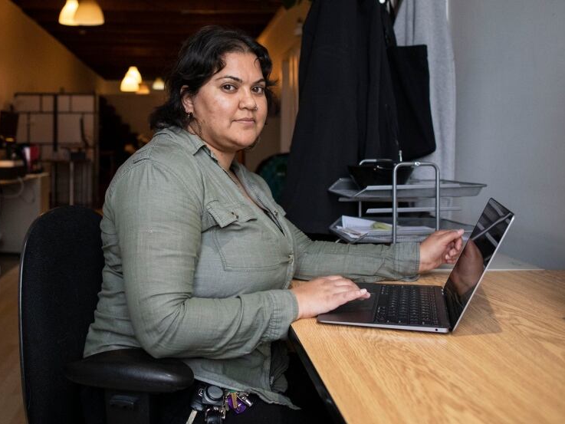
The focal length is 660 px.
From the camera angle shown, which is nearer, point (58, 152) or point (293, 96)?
point (293, 96)

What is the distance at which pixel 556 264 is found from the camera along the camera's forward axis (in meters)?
1.82

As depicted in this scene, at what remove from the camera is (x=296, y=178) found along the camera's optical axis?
85.2 inches

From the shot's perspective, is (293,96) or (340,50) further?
(293,96)

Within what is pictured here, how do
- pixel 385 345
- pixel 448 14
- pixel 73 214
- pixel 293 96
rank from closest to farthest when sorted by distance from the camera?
1. pixel 385 345
2. pixel 73 214
3. pixel 448 14
4. pixel 293 96

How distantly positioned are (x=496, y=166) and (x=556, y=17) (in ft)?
1.75

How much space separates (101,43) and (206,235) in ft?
42.2

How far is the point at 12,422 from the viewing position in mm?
2461

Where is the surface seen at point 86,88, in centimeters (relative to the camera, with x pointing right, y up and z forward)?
(-481, 303, 1606)

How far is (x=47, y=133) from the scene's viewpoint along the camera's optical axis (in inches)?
436

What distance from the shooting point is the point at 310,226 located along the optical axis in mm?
2102

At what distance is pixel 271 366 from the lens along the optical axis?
1.44 meters

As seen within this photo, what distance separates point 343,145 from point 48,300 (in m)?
1.18

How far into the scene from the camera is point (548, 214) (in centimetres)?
185

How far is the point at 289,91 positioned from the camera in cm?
863

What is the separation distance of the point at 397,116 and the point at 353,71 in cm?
25

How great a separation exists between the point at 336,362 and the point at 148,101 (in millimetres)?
17656

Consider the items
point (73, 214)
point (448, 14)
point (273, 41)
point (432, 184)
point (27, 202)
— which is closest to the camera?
point (73, 214)

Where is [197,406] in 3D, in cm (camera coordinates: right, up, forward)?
(-16, -36, 123)

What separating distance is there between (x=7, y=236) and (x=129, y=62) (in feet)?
34.8

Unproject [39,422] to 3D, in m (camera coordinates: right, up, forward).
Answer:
(-0.43, -0.37, 1.15)

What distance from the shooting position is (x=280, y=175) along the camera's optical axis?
11.7 ft

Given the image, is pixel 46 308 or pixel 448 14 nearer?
pixel 46 308
